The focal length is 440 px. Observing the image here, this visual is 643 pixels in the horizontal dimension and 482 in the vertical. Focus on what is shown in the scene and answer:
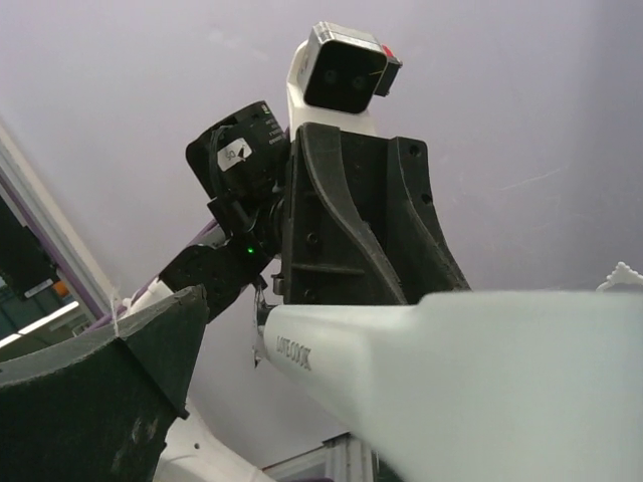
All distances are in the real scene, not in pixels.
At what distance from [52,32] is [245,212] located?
0.543 m

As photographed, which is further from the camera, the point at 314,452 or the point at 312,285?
the point at 314,452

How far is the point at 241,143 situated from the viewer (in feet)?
0.975

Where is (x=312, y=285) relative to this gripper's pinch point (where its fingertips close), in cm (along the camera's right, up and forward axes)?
(-0.5, -0.4, 7.3)

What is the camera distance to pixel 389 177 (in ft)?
0.829

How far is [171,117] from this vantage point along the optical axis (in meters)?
0.674

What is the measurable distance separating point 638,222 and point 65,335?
1092mm

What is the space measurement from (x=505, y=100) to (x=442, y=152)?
11.8cm

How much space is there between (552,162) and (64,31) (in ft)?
2.464

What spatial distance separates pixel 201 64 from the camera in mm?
650

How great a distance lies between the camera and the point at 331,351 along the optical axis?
78 mm

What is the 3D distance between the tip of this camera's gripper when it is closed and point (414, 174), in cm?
12.4

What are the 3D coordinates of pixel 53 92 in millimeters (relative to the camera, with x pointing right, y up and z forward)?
(-401, 222, 675)

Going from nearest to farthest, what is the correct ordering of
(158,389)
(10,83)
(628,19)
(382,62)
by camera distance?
(158,389) → (382,62) → (628,19) → (10,83)

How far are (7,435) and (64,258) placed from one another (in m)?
0.743

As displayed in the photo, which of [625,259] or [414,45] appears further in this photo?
[625,259]

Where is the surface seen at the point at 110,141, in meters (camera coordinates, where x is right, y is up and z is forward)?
(-0.325, 0.154, 0.690)

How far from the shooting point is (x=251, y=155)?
29.8 centimetres

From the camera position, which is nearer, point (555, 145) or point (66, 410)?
point (66, 410)

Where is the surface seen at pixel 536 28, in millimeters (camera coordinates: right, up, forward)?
(308, 305, 605)

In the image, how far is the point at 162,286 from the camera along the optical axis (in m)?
0.360

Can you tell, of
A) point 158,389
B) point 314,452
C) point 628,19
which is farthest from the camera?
point 314,452

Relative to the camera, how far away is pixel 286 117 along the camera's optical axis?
2.169ft

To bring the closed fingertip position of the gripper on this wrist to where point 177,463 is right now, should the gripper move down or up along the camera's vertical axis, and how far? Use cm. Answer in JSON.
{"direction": "down", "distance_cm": 21.6}

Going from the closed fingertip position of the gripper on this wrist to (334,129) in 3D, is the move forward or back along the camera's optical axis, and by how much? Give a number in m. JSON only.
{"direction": "forward", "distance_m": 0.083}

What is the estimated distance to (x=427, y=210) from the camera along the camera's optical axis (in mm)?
234

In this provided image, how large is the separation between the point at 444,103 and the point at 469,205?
6.38 inches
